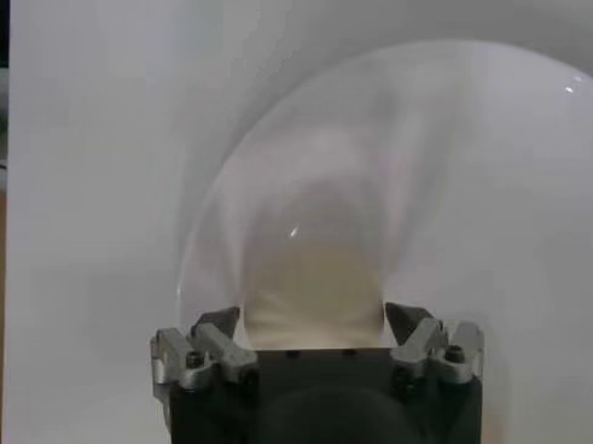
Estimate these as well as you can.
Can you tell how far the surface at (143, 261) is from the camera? ~9.8 inches
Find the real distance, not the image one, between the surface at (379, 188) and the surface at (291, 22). ~4.7 inches
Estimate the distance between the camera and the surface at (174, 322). ~9.8 inches
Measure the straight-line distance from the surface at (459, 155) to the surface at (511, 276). ~3.4 inches
